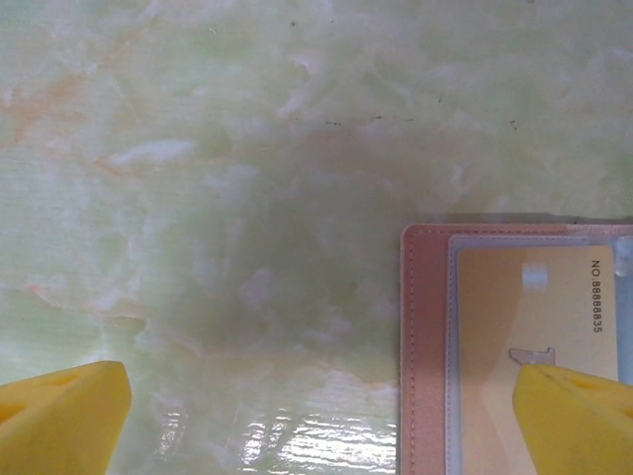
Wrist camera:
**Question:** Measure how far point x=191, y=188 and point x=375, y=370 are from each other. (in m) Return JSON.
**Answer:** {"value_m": 0.094}

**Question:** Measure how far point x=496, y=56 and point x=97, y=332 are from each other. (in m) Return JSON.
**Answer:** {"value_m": 0.179}

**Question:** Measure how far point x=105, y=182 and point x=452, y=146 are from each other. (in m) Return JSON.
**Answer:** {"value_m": 0.128}

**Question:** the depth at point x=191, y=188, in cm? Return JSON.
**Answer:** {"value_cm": 14.1}

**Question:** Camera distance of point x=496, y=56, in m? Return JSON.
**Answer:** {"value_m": 0.145}

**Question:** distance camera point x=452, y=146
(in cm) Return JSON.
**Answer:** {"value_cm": 14.4}

